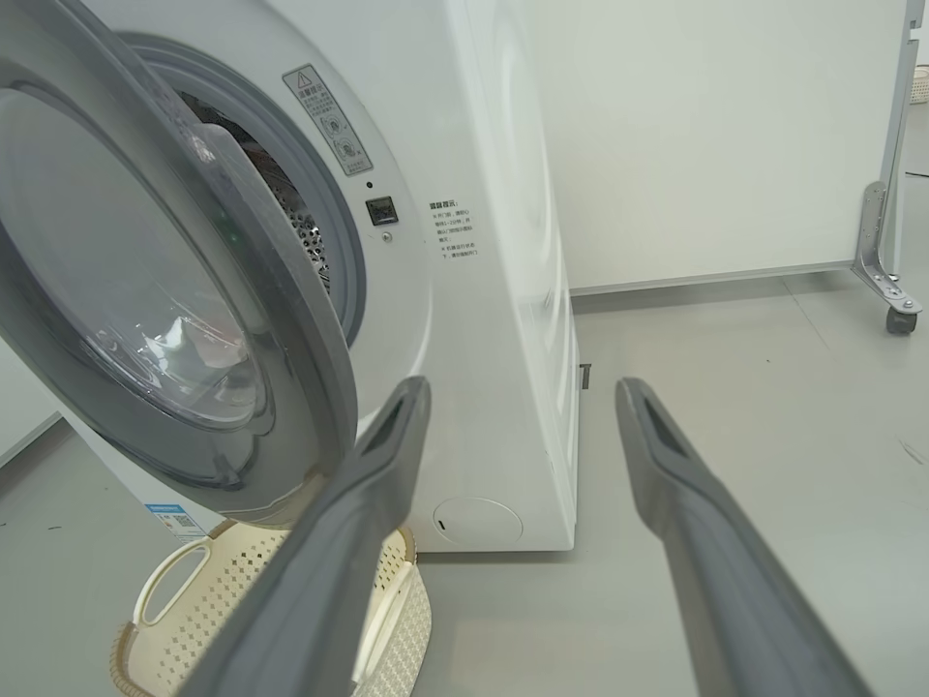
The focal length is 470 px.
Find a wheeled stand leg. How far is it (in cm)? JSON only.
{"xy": [867, 264], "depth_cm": 89.0}
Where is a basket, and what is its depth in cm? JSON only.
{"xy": [162, 642], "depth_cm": 48.7}
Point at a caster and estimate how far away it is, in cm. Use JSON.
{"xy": [902, 322], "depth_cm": 79.2}
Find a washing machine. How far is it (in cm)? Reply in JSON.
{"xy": [222, 182], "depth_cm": 22.0}
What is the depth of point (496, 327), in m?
0.409
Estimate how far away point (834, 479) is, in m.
0.606
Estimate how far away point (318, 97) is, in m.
0.337
